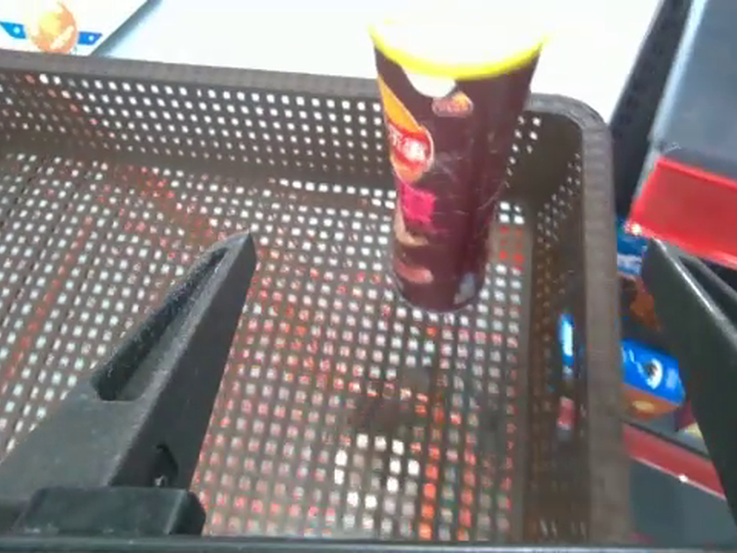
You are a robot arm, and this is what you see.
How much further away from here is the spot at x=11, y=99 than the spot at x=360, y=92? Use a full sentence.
In this image, the spot at x=11, y=99 is behind the spot at x=360, y=92 by roughly 60 millimetres.
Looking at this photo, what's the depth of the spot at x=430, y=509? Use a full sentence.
Judging by eye, the spot at x=430, y=509 is 282 millimetres from the camera.
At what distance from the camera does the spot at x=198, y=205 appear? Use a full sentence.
The camera is separated from the spot at x=198, y=205 by 397 millimetres.
